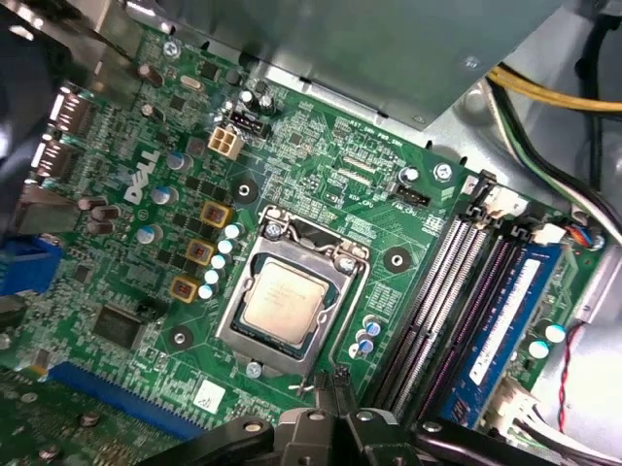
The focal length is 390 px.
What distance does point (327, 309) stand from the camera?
6.71 inches

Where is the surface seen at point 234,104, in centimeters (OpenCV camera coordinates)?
(-3.4, -6.0, 17.2)

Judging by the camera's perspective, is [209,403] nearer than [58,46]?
No

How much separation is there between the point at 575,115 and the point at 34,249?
0.25m

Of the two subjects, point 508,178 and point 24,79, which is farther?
point 508,178

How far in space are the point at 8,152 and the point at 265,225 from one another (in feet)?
0.31

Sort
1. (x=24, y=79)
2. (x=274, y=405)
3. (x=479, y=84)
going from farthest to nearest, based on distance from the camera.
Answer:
(x=274, y=405) > (x=479, y=84) > (x=24, y=79)

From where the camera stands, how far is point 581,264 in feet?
0.55

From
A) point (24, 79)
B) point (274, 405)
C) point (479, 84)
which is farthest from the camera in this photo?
point (274, 405)

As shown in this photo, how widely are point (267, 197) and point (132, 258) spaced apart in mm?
70

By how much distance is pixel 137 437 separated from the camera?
0.524 ft

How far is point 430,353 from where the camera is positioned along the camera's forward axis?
0.564 feet

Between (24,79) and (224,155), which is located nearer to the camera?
(24,79)

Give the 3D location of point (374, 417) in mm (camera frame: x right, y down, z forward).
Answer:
(17, 50, 106)

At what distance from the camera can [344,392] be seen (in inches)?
5.07

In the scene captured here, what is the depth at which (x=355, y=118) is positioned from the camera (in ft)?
0.56

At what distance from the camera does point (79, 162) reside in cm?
17.8

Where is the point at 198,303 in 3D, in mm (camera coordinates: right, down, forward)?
(-52, 30, 178)

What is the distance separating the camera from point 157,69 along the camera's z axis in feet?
0.57

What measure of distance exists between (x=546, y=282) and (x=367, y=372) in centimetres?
8.3

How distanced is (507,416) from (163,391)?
0.496 ft

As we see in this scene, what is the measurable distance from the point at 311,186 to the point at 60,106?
11.7cm

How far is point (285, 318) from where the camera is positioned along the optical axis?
0.17m
